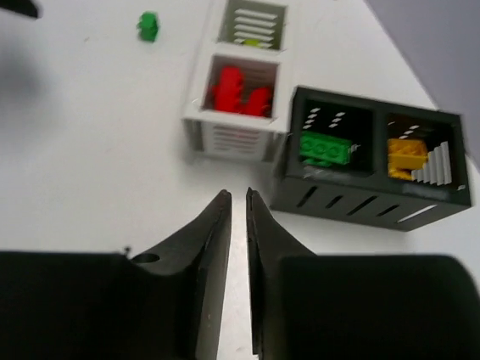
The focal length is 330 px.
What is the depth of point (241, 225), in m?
0.426
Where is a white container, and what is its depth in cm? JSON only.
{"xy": [238, 18], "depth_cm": 43.2}
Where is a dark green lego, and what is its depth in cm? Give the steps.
Position in the image: (147, 25)
Endpoints: (147, 12), (147, 41)
Size in pixels = 41 - 12 = 29 px
Real size ~ 4.3 cm
Depth = focal length * real size / size in pixels = 330 * 4.3 / 29 = 48.9 cm
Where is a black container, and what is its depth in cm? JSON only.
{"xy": [346, 185], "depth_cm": 32.2}
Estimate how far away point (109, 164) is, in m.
0.441
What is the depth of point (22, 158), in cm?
43.3
